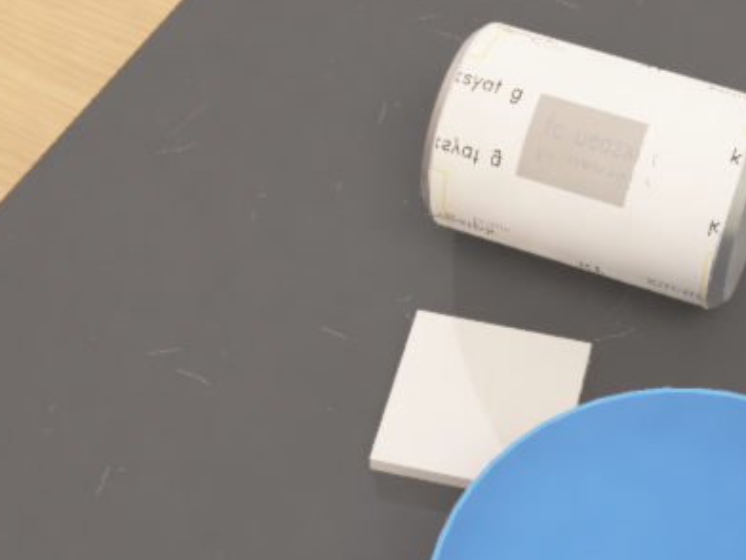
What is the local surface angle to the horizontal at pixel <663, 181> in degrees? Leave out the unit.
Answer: 39
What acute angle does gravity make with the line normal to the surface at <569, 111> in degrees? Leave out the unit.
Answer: 18
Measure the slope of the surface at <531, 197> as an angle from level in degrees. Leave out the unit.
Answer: 68
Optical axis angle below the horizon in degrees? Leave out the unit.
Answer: 53
